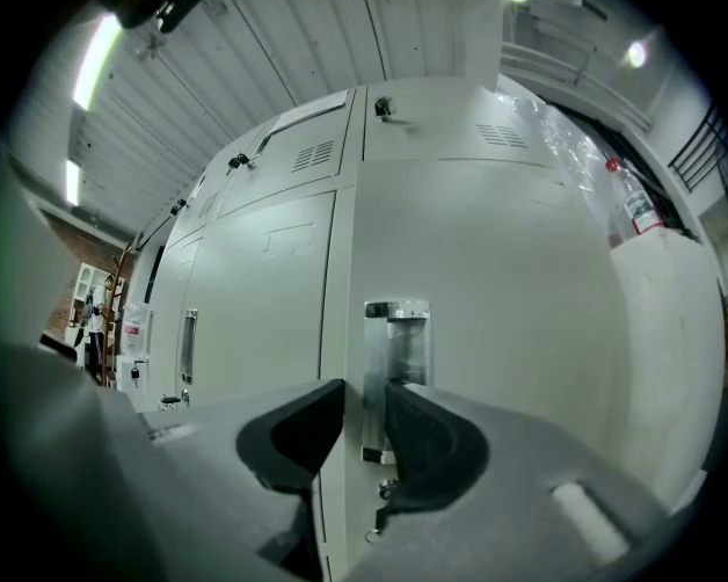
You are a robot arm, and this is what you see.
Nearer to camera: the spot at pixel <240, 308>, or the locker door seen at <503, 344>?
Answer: The locker door seen at <503, 344>.
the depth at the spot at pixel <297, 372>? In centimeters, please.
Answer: 14.5 cm.
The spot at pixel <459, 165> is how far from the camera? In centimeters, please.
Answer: 16.2 cm.
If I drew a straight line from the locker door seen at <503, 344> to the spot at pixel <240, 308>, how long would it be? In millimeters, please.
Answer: 269 mm.
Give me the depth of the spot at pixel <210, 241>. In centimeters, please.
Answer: 25.0 cm.
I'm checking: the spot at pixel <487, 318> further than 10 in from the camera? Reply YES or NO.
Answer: NO.
